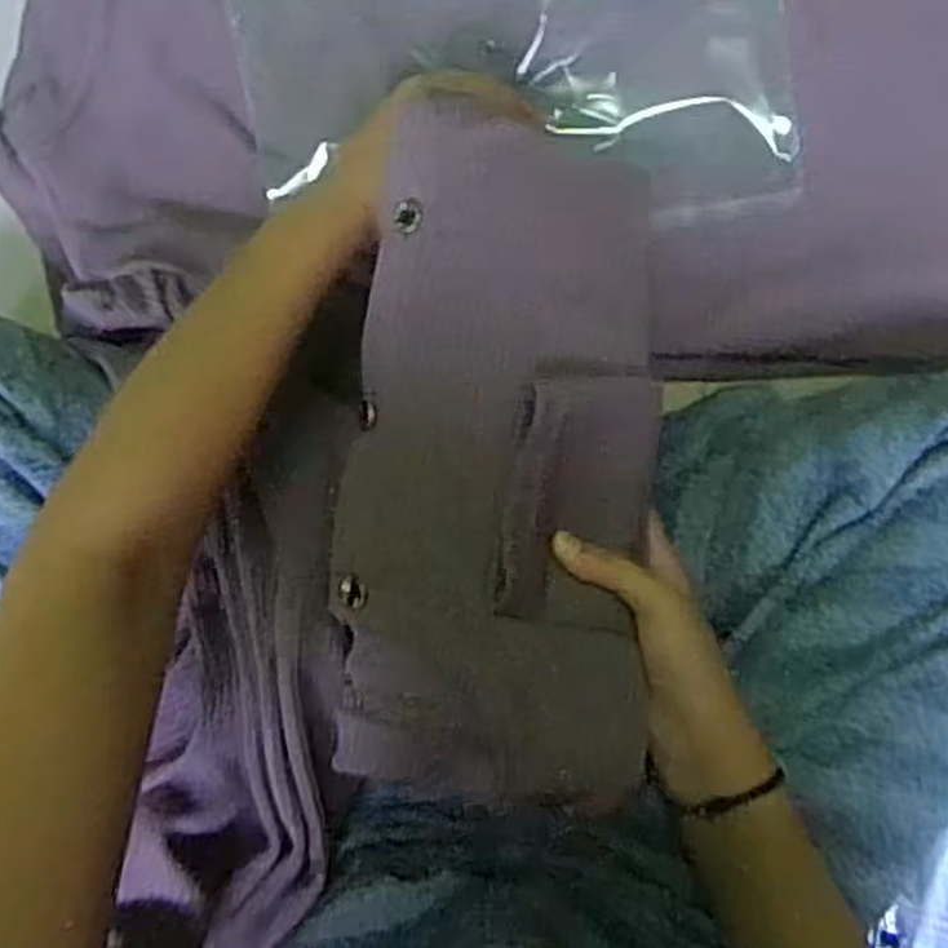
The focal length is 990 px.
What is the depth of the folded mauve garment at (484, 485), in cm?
42.9
